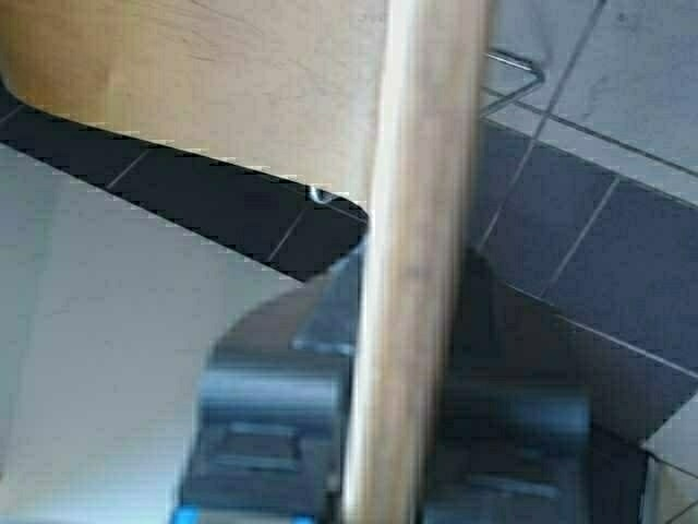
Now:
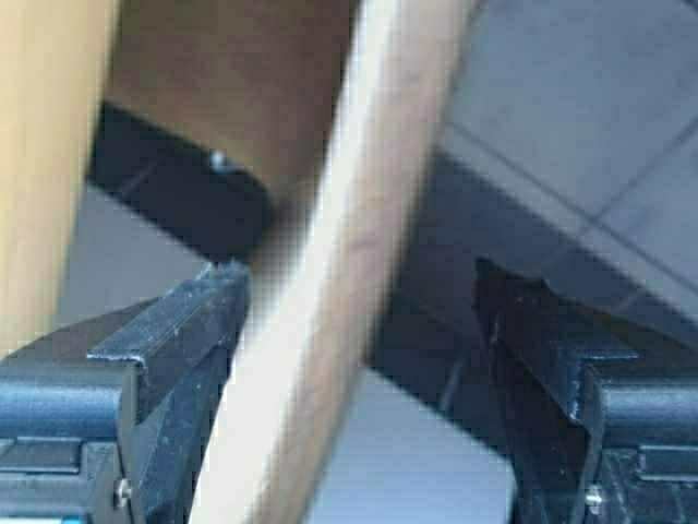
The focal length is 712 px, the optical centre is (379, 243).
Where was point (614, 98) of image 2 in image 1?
[655, 29]
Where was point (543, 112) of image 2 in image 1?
[583, 61]
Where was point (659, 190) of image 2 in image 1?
out of view
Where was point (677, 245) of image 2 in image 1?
out of view
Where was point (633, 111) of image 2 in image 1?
[679, 39]
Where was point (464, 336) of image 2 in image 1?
[554, 310]
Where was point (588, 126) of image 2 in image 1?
[634, 64]
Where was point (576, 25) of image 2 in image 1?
out of view
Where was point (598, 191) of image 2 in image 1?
[660, 131]
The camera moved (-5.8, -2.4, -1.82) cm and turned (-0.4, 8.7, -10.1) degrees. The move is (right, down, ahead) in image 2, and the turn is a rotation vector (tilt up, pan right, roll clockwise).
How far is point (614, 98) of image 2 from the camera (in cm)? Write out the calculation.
Same point in image 1: (655, 29)
Lens distortion: small
With the camera's turn undone = (655, 29) rotated by (0.4, -8.7, 10.1) degrees = (569, 74)
Disparity in x = 569 - 614 = -45 px
Pixels from centre = 569 - 379 = 190 px
Depth = (focal length × move right - pixels from centre × move ahead) / disparity = (712 × (-5.8) - 190 × (-1.82)) / (-45) = (-4129.6 - (-345.8)) / (-45) = -3783.8 / (-45) = 84.1 cm
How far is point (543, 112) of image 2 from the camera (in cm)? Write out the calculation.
Same point in image 1: (583, 61)
Lens distortion: small
With the camera's turn undone = (583, 61) rotated by (0.4, -8.7, 10.1) degrees = (499, 90)
Disparity in x = 499 - 543 = -44 px
Pixels from centre = 499 - 379 = 120 px
Depth = (focal length × move right - pixels from centre × move ahead) / disparity = (712 × (-5.8) - 120 × (-1.82)) / (-44) = (-4129.6 - (-218.4)) / (-44) = -3911.2 / (-44) = 88.9 cm
